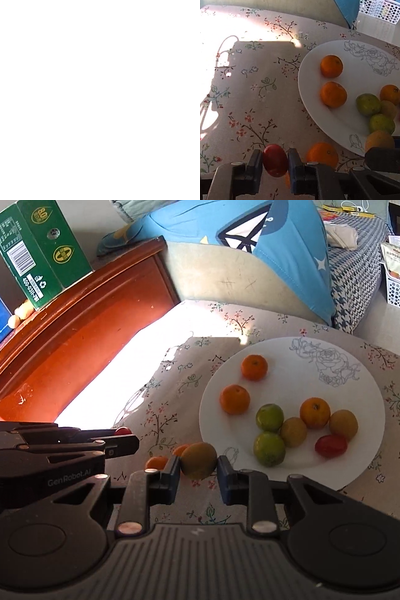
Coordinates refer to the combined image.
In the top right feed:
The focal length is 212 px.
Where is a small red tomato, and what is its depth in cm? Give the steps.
Position in the image: (275, 160)
Endpoints: (272, 144), (278, 177)
Span in the image = sqrt((278 - 272)^2 + (177 - 144)^2) = 34 px
Actual span ≈ 2.3 cm
Depth = focal length * actual span / span in the image = 212 * 2.3 / 34 = 14.3 cm
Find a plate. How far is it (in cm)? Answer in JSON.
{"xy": [310, 67], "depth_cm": 28.0}
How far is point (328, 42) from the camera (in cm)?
31.4
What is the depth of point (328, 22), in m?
0.368
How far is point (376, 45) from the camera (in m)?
0.342
